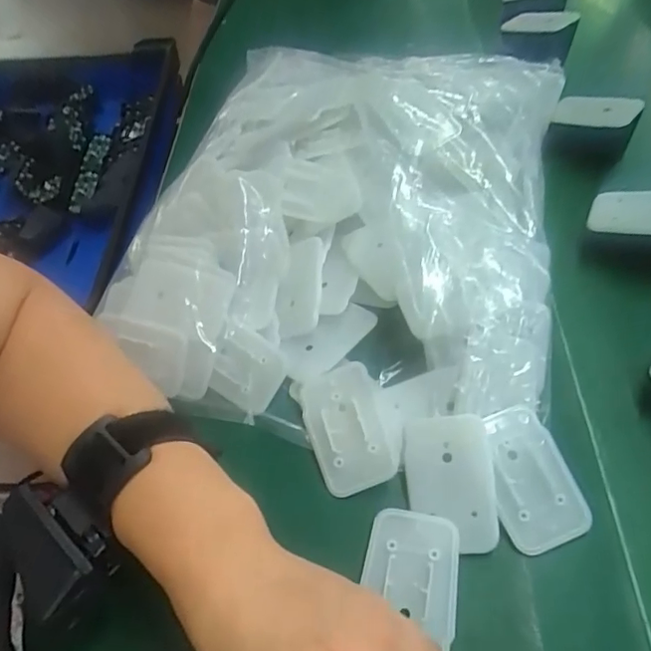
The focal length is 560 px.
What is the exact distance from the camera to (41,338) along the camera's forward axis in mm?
275

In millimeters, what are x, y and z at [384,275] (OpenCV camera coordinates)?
(37, -32, 351)

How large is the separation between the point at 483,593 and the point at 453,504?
0.042m

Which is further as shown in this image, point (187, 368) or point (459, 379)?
point (187, 368)

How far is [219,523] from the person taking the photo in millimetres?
235

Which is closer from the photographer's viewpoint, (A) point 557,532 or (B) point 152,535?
(B) point 152,535

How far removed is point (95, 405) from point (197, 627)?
121 millimetres

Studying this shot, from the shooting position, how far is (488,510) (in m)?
0.279

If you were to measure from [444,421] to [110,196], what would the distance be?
0.546 m

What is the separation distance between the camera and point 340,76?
1.302 ft

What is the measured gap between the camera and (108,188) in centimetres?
68.1

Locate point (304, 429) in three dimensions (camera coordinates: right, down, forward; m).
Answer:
(-0.012, 0.060, 0.321)

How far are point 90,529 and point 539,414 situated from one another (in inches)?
9.10

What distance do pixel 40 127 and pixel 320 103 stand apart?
54.5cm

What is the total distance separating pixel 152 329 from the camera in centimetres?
34.3

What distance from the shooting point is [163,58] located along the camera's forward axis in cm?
78.0

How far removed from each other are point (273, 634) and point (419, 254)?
209mm

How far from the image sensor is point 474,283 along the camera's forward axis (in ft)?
1.039

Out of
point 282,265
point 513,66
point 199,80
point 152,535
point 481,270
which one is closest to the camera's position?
point 152,535

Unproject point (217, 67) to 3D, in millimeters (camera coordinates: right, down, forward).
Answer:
(-119, -285, 614)

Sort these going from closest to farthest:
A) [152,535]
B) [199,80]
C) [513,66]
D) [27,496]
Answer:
[152,535] → [27,496] → [513,66] → [199,80]

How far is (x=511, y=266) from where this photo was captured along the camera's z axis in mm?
327

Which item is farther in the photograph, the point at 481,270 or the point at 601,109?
the point at 601,109
